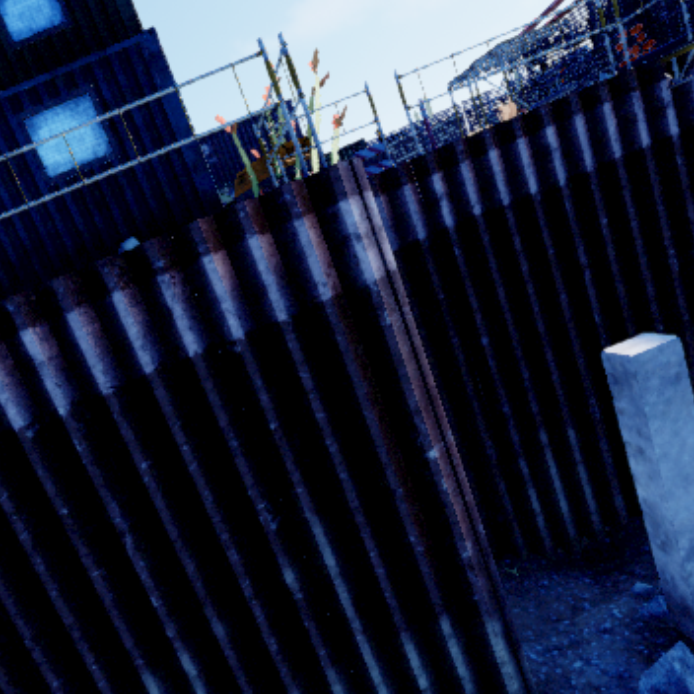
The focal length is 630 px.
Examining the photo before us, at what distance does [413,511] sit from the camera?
23.8 ft

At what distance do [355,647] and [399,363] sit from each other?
11.3ft

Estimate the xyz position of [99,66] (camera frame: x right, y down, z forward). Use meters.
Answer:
(-3.26, -3.60, 8.36)

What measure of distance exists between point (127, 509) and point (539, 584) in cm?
802

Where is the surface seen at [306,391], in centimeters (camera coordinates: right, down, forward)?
(-46, 51, 680)

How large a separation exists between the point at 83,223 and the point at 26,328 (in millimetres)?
2803

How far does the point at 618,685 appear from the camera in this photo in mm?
8373

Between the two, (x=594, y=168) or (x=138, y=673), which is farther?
(x=594, y=168)

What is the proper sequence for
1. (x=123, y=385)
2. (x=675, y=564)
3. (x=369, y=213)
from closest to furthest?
(x=123, y=385), (x=369, y=213), (x=675, y=564)

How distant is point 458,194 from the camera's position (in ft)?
37.0

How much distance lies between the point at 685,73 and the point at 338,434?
356 inches

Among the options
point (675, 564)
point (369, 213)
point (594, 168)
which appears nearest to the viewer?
point (369, 213)

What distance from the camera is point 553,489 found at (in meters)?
12.1

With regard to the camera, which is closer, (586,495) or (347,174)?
(347,174)

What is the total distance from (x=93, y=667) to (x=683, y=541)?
743cm

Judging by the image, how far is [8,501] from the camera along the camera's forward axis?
6.18 meters

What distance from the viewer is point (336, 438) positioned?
694cm

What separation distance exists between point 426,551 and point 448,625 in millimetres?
1005

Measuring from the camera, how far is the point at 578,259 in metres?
11.7

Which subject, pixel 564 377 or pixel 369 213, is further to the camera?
pixel 564 377

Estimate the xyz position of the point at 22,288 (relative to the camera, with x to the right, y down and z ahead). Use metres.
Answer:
(-4.49, -0.79, 8.35)

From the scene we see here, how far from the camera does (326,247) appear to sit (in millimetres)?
6841

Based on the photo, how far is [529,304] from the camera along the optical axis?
1163cm
